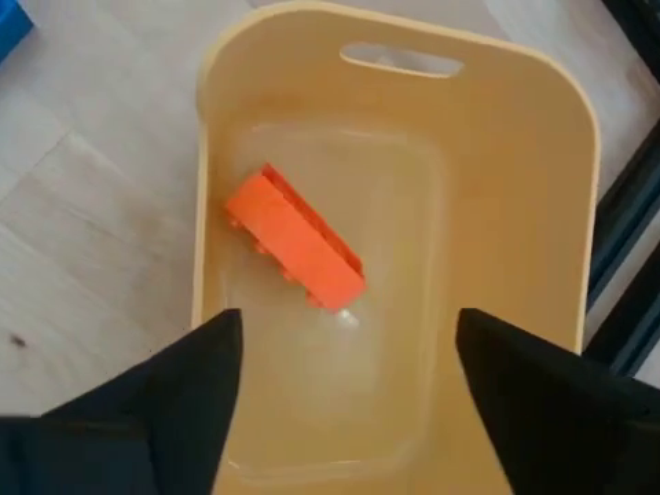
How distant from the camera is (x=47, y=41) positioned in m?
0.170

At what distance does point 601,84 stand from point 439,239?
14.0cm

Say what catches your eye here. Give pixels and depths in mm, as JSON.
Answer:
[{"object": "orange block", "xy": [294, 257], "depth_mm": 171}, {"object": "orange-yellow bin", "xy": [512, 179], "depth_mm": 189}]

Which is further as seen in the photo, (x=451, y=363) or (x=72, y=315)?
(x=451, y=363)

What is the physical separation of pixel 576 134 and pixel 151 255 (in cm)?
17.3

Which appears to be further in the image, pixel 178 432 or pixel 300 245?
pixel 300 245

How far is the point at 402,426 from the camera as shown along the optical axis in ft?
0.758

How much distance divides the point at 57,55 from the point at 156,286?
102mm

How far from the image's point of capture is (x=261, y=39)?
0.128 m

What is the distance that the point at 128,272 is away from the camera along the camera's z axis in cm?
18.7

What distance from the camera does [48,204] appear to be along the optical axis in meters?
0.175

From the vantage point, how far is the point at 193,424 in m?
0.071

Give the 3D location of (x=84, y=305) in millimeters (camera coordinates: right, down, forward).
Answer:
(-104, 25, 182)

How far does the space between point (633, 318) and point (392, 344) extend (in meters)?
0.148

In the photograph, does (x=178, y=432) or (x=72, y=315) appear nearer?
(x=178, y=432)

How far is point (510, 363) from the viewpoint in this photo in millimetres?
84

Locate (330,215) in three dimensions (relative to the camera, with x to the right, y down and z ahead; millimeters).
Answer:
(0, -15, 213)

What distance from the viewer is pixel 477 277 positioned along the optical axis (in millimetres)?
209
